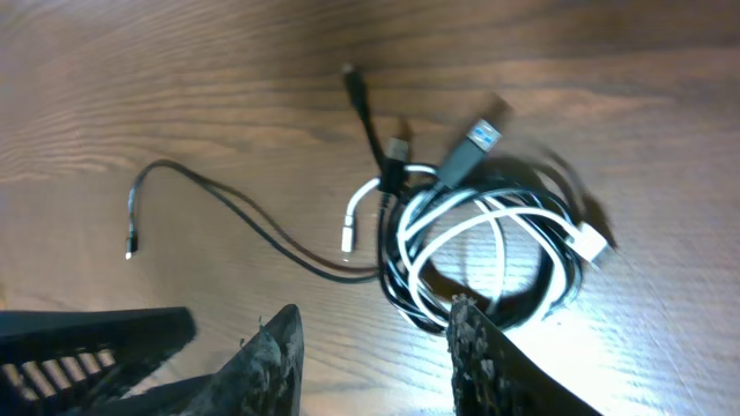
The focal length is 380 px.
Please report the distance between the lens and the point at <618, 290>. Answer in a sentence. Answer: The camera sees the point at <618, 290> at a depth of 19.1 cm.
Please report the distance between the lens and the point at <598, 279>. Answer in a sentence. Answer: The camera sees the point at <598, 279> at a depth of 19.5 cm.
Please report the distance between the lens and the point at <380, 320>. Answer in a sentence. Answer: The camera sees the point at <380, 320> at a depth of 26.8 cm.
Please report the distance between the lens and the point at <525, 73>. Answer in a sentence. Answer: The camera sees the point at <525, 73> at a depth of 19.8 cm.
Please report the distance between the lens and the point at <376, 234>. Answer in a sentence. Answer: The camera sees the point at <376, 234> at a depth of 25.7 cm.
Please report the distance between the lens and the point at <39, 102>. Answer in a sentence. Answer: The camera sees the point at <39, 102> at a depth of 49.5 cm.
